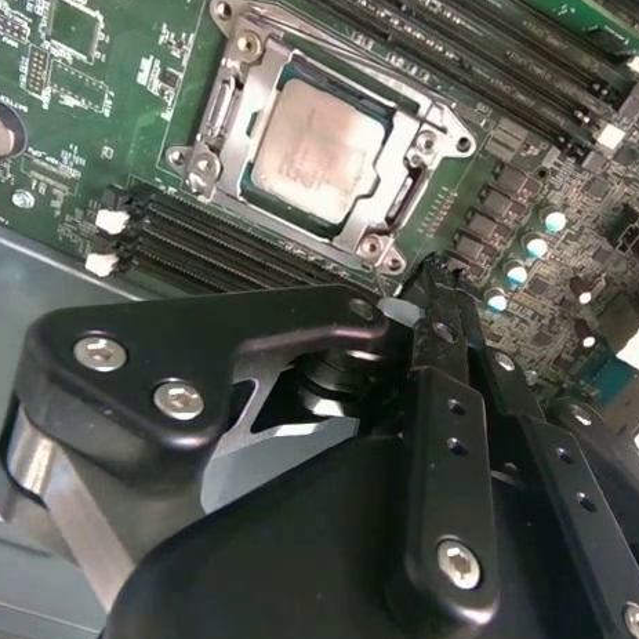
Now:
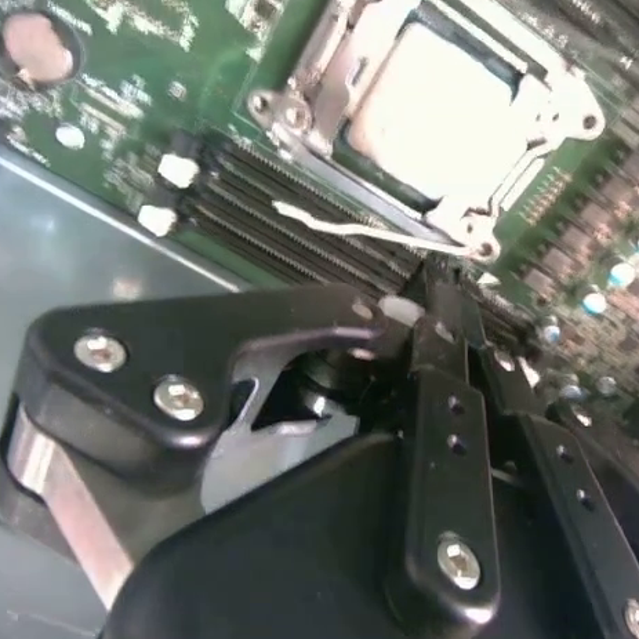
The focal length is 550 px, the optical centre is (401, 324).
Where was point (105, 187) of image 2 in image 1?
[60, 239]
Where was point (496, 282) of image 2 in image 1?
hidden
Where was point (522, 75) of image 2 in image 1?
[394, 110]
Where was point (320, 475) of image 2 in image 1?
on the gripper
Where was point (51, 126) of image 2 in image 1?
[8, 193]
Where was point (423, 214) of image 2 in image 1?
[330, 239]
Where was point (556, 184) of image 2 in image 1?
[448, 201]
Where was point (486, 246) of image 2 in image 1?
[395, 261]
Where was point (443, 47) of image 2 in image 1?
[320, 95]
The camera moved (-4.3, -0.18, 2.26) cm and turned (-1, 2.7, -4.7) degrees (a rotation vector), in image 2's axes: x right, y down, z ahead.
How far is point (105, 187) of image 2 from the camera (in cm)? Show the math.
In image 1: (60, 239)
Lens distortion: small
Corrected for the turn = (60, 239) rotated by (1, -2.7, 4.7) degrees = (31, 197)
Parallax in x = 31 - 105 = -74 px
Pixels from centre = 31 - 401 = -370 px
Depth = (focal length × move right - pixels from centre × move ahead) / parallax = (550 × (-4.3) - (-370) × 2.26) / (-74) = (-2365 - (-836.2)) / (-74) = -1528.8 / (-74) = 20.7 cm
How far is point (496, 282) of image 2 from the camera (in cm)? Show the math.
In image 1: hidden, so can't triangulate
Depth ≈ 21.3 cm
